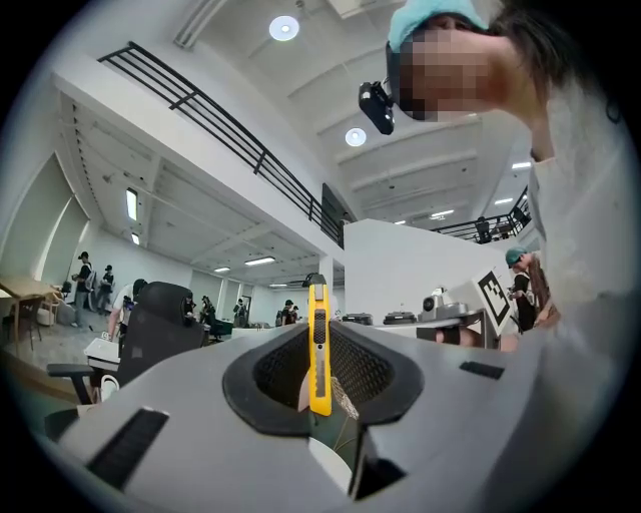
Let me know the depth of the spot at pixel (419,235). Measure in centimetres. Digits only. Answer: 336.4
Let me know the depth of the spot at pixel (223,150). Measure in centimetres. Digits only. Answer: 146.9
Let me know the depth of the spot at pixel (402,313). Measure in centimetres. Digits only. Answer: 241.1
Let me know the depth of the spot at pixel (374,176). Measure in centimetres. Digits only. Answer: 486.8
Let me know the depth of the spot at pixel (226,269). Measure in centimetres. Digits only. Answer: 467.2
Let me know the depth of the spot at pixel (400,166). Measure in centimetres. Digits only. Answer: 434.8
